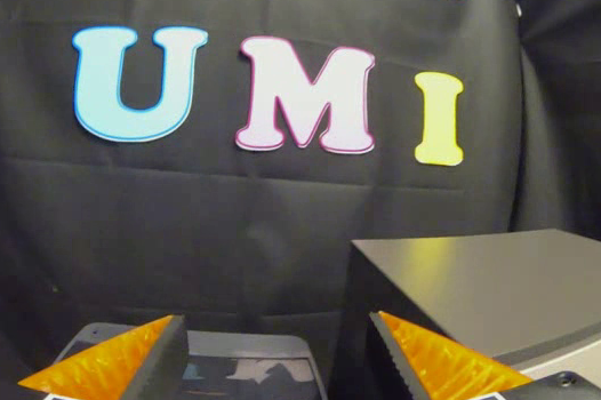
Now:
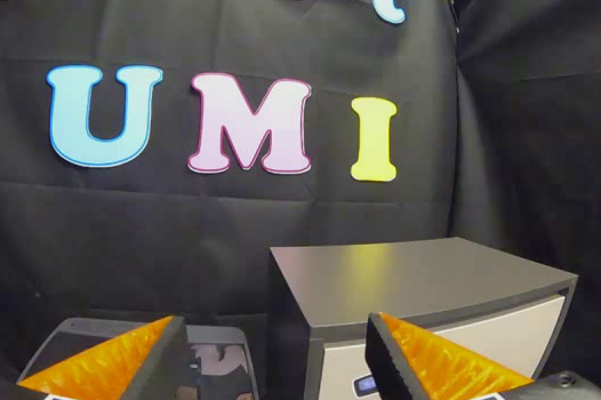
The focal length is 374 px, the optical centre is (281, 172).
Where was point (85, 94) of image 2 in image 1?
[116, 58]
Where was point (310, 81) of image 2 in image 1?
[372, 51]
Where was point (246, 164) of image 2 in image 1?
[302, 140]
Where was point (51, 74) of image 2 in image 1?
[78, 37]
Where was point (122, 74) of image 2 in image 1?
[161, 36]
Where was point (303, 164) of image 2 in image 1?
[365, 142]
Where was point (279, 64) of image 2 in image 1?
[338, 31]
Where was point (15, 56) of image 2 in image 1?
[37, 19]
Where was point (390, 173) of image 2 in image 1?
[456, 156]
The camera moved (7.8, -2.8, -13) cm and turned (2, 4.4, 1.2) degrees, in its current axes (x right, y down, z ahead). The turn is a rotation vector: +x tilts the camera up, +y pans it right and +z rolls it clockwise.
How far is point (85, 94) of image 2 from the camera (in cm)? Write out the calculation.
Match in image 1: (116, 58)
Lens distortion: too large to triangulate
Depth ≈ 88.6 cm
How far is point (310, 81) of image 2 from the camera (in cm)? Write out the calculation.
Match in image 1: (372, 51)
Lens distortion: too large to triangulate
Depth ≈ 111.6 cm
